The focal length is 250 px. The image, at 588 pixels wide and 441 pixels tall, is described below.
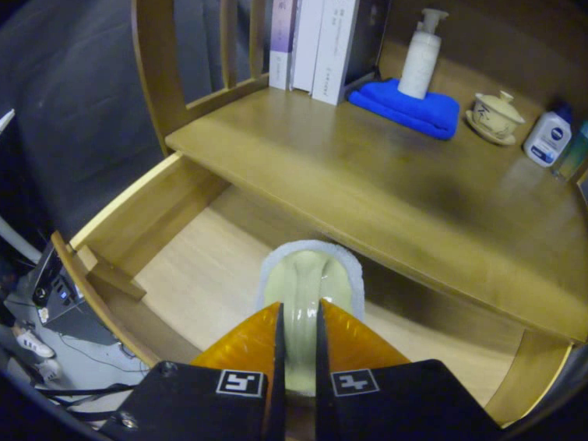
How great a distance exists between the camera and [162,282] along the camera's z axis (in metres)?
0.24

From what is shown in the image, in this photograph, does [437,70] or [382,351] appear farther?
[437,70]

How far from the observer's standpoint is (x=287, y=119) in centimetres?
23.3

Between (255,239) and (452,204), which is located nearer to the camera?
(452,204)

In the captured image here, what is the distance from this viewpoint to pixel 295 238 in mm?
287

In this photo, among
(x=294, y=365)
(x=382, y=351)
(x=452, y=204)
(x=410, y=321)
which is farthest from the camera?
(x=410, y=321)

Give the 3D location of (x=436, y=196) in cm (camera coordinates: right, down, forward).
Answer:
(10.9, -1.9, 16.9)

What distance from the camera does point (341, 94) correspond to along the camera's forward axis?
0.26 meters

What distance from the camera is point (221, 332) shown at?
21.5 cm

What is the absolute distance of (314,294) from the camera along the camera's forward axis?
149mm

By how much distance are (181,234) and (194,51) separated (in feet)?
3.18

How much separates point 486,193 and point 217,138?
0.821ft

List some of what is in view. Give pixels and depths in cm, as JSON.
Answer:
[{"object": "drawer", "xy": [164, 287], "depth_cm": 23.7}, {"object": "blue towel", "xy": [406, 111], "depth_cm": 23.8}, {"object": "countertop", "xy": [390, 193], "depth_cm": 17.0}, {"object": "lidded cup", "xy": [495, 117], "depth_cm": 21.7}, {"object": "pump bottle", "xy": [421, 61], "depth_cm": 23.6}]

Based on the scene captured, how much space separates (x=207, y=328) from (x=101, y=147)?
1198 millimetres

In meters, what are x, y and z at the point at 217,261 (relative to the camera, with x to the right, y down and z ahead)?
(-0.083, 0.052, 0.263)

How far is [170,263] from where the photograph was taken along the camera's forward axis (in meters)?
0.26

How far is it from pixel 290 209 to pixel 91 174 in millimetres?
1346

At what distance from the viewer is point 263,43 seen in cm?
23.1
